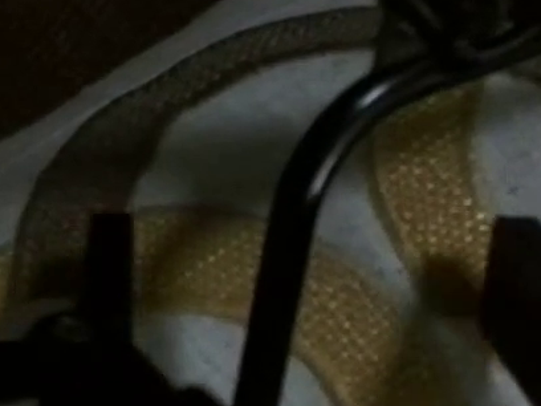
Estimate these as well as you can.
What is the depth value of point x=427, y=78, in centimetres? 15.4 centimetres
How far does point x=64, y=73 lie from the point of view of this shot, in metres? 0.296 metres
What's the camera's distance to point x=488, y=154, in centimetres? 19.1 centimetres
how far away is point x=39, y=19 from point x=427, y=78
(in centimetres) 16.9 centimetres
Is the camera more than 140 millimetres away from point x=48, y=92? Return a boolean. true
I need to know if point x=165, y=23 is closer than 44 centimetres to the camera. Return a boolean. true
